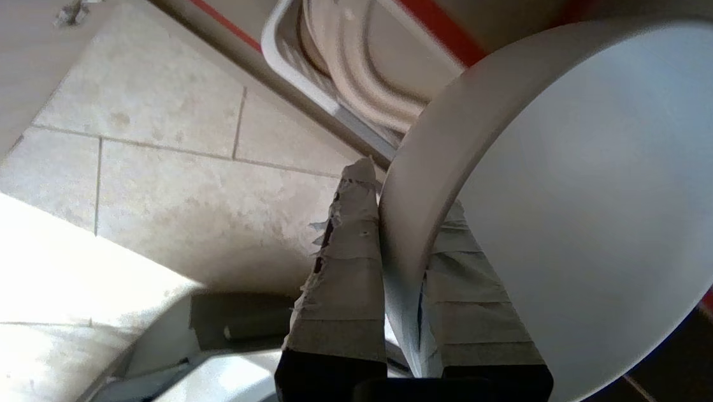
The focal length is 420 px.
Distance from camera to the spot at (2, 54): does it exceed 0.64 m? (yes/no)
No
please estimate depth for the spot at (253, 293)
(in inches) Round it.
29 in
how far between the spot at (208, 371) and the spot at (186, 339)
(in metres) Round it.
0.06 m
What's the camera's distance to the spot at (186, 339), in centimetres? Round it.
55 cm
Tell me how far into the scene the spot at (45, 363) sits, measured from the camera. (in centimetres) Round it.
70 cm
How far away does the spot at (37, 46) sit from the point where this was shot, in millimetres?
369 mm
